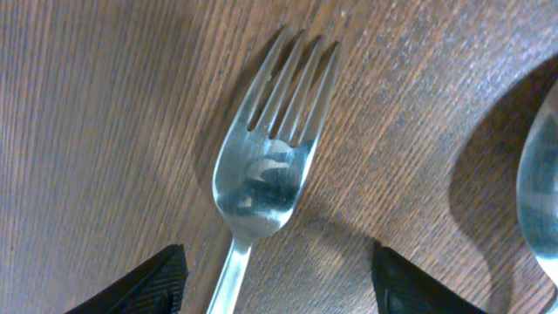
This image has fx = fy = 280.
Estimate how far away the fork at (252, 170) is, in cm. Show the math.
Actual span ≈ 3.2 cm
Opposite edges: (217, 159), (302, 187)
Span in the image = √((302 - 217)² + (187 - 159)²) = 89 px
Distance from the camera = focal length × actual span / span in the image = 280 × 3.2 / 89 = 10.1 cm
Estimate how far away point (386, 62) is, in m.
0.08
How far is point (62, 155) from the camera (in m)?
0.12
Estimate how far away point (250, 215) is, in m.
0.10
